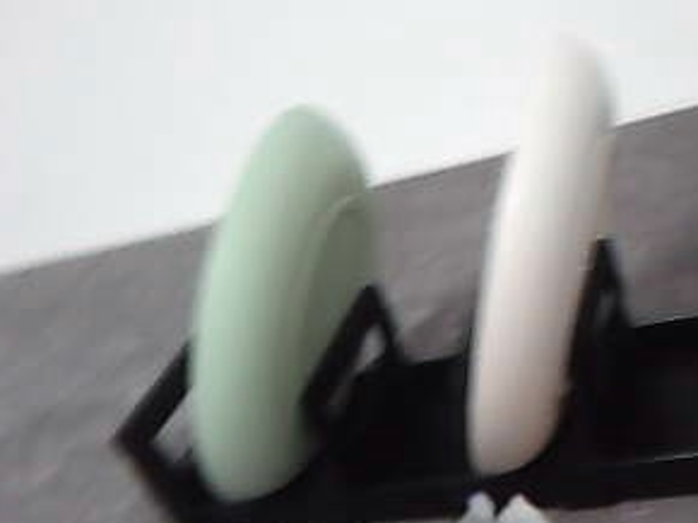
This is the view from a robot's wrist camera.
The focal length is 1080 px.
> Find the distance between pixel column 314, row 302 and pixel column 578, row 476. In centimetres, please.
Approx. 15 cm
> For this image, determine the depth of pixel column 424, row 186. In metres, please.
Approx. 0.87 m
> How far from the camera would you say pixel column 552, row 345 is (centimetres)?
Approx. 41 cm
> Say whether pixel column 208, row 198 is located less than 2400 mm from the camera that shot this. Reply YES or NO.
YES
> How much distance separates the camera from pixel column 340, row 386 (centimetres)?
Approx. 54 cm
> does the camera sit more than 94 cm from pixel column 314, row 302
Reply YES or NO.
NO
